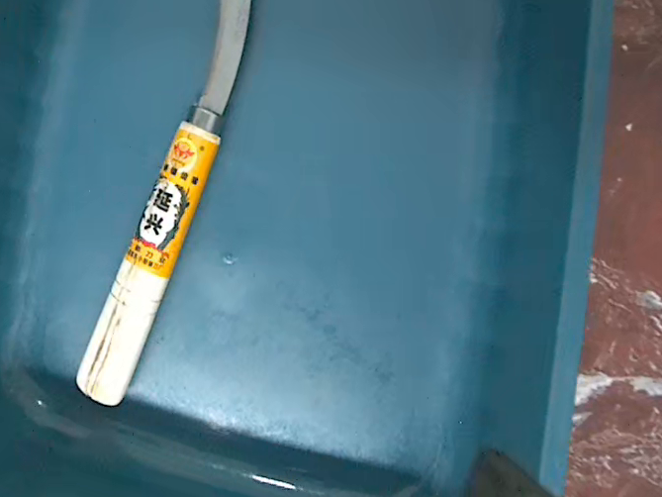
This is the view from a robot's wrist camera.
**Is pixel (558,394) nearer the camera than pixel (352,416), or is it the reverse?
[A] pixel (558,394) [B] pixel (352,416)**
[A] pixel (558,394)

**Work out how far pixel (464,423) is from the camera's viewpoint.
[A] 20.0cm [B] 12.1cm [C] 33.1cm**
[C] 33.1cm

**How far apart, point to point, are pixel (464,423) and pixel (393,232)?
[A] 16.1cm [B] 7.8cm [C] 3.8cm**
[B] 7.8cm

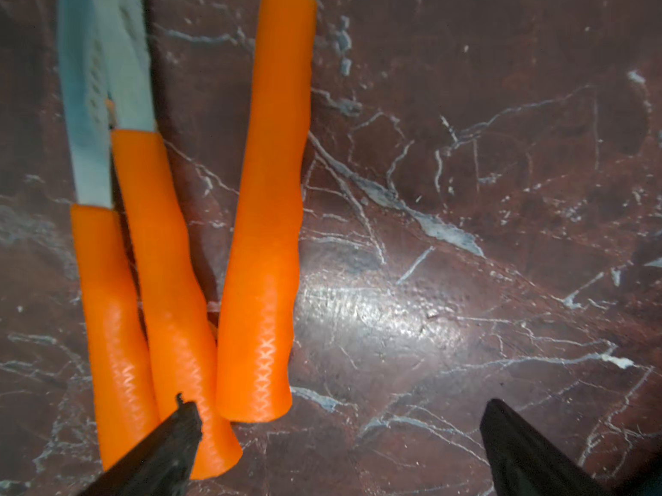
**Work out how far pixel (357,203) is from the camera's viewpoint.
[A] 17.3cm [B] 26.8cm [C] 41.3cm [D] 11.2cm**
[D] 11.2cm

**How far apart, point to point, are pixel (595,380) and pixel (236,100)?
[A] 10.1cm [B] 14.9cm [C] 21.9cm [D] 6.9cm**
[C] 21.9cm

